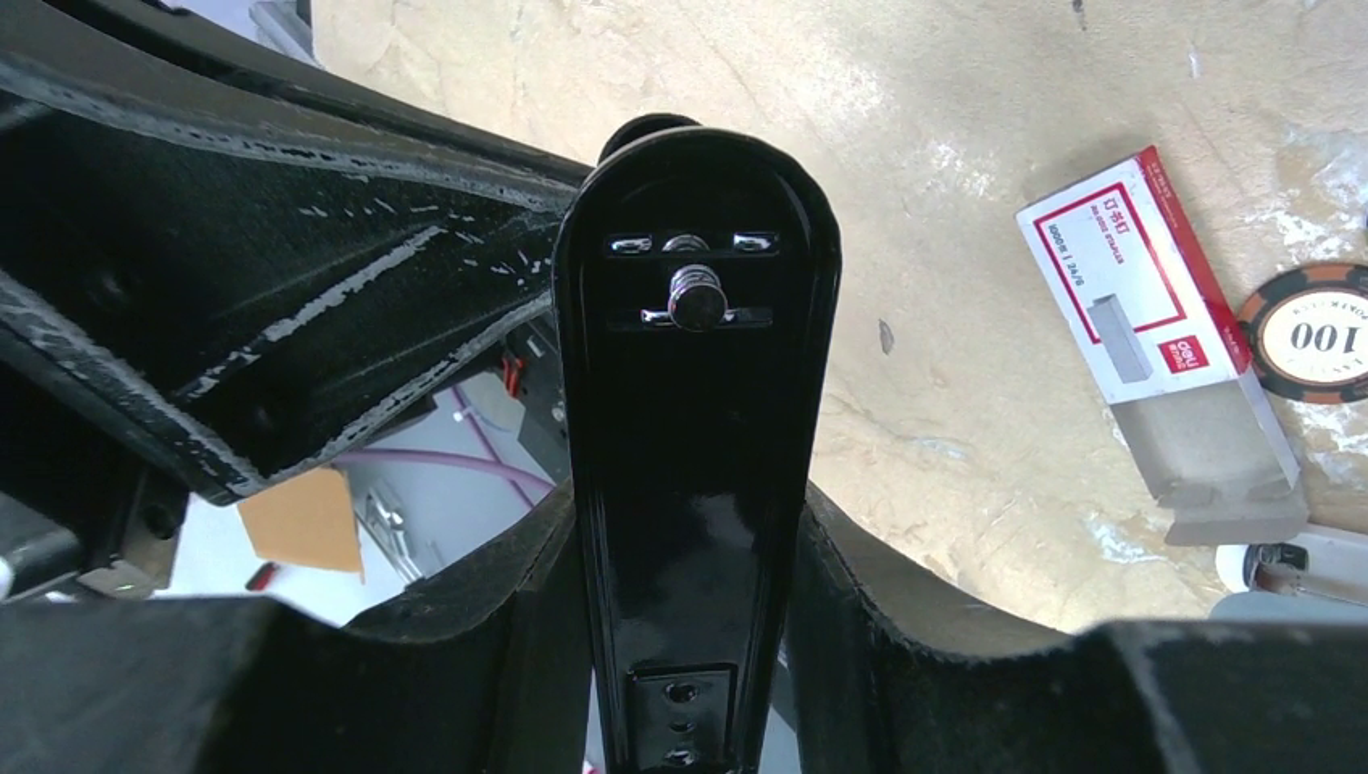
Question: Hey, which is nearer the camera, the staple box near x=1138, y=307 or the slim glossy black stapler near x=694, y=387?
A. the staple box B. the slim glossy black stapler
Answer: B.

